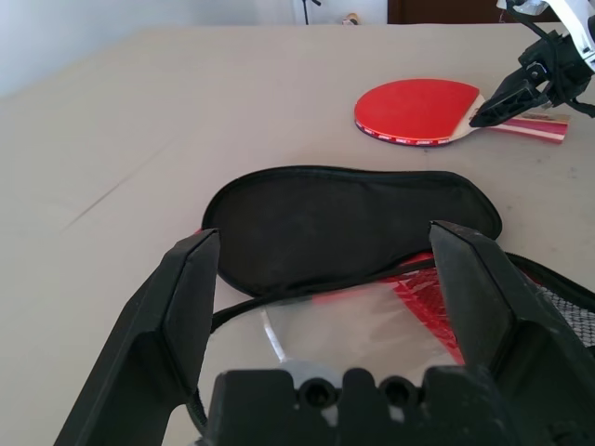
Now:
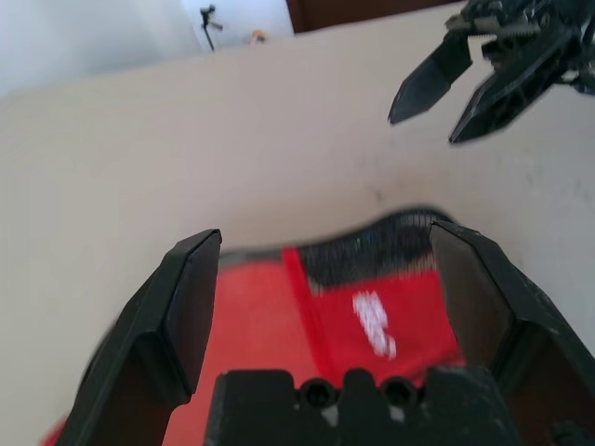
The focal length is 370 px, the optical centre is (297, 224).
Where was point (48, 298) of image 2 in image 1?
[183, 172]
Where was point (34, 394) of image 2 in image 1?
[177, 220]
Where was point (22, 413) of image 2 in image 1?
[170, 227]
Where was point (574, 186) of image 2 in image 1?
[569, 174]
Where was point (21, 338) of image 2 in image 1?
[166, 190]
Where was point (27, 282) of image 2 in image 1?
[167, 160]
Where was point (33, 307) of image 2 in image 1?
[172, 175]
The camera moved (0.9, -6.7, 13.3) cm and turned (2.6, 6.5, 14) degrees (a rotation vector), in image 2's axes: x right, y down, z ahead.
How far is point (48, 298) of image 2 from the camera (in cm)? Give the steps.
Same point in image 1: (183, 172)
Lens distortion: small
With the camera's turn undone = (183, 172) rotated by (-2.6, -6.5, -14) degrees = (128, 222)
Parallax in x = 128 - 48 = 80 px
Pixels from centre = 128 - 297 = -169 px
Depth = (focal length × move right - pixels from centre × move ahead) / parallax = (370 × 0.9 - (-169) × 13.3) / 80 = (333 - (-2247.7)) / 80 = 2580.7 / 80 = 32.3 cm
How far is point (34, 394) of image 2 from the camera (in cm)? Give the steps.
Same point in image 1: (177, 220)
Lens distortion: small
With the camera's turn undone = (177, 220) rotated by (-2.6, -6.5, -14) degrees = (134, 273)
Parallax in y = 273 - 394 = -121 px
Pixels from centre = 273 - 224 = 49 px
Depth = (focal length × move down - pixels from centre × move ahead) / parallax = (370 × (-6.7) - 49 × 13.3) / (-121) = (-2479 - 651.7) / (-121) = -3130.7 / (-121) = 25.9 cm
